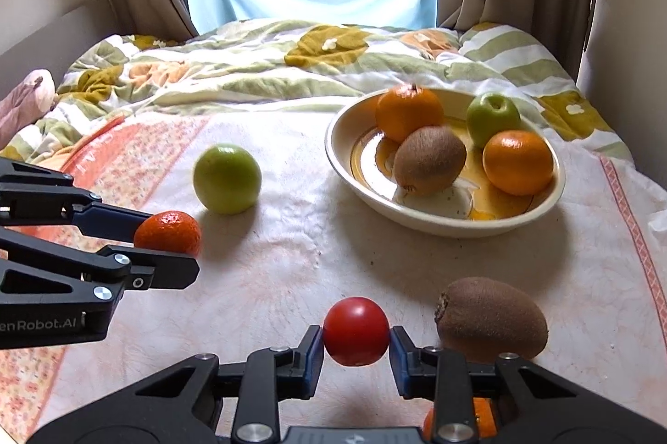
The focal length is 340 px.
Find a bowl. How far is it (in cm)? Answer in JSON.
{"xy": [360, 156], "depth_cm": 28.8}
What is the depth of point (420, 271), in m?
0.222
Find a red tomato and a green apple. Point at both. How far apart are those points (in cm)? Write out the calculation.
Red tomato: pixel (354, 326), depth ≈ 13.4 cm
Green apple: pixel (227, 177), depth ≈ 23.1 cm
Offset in the image plane ≈ 12.4 cm
Depth offset = 23.1 - 13.4 = 9.7 cm
Straight-line distance = √(offset in the image plane² + depth offset²) = √(12.4² + 9.7²) = 15.7 cm
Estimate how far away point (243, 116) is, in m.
0.361
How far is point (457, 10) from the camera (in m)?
0.976
